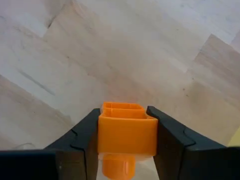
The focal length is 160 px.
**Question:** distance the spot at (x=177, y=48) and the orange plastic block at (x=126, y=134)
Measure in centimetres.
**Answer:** Just about 10.2cm.

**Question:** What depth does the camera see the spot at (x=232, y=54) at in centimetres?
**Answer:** Estimated at 15.3cm.

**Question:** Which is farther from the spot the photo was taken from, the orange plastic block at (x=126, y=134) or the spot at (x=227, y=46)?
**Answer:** I'd go with the spot at (x=227, y=46).

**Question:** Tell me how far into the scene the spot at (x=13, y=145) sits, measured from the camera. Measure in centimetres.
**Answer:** The depth is 13.9cm.

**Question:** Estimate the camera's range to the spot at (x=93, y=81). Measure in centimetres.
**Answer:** Depth: 14.3cm.

